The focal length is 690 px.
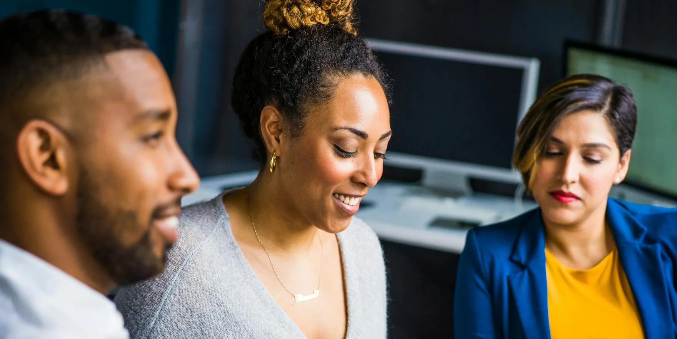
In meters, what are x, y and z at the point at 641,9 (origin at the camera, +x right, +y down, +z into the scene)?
(1.24, -0.66, 2.84)

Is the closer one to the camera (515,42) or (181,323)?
(181,323)

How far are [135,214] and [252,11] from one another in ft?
8.48

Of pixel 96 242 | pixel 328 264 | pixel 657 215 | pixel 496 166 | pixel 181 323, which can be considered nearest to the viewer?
pixel 96 242

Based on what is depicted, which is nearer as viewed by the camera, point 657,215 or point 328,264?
point 328,264

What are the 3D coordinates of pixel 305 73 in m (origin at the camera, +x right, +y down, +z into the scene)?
(-0.06, -0.17, 1.25)

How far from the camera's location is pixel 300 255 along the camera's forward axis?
136 centimetres

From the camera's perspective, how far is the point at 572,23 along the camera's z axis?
2.95m

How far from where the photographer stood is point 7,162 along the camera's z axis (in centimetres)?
67

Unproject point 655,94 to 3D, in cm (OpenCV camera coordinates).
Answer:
(105, -25, 230)

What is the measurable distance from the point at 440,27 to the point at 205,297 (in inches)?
86.4

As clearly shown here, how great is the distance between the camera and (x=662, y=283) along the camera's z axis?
5.04 ft

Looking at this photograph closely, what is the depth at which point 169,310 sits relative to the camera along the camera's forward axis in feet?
3.94

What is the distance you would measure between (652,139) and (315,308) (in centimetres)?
154

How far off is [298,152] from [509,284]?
64 centimetres

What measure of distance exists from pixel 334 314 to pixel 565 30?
2084 mm

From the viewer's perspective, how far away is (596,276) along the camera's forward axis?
158 centimetres

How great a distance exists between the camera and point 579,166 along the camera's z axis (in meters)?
1.53

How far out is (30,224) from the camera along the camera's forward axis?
692mm

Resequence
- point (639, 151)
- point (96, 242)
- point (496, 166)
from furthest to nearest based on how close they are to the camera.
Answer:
point (496, 166) > point (639, 151) > point (96, 242)

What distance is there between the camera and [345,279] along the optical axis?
1.41 metres

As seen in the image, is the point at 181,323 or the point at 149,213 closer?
the point at 149,213

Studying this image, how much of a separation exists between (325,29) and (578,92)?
628 millimetres
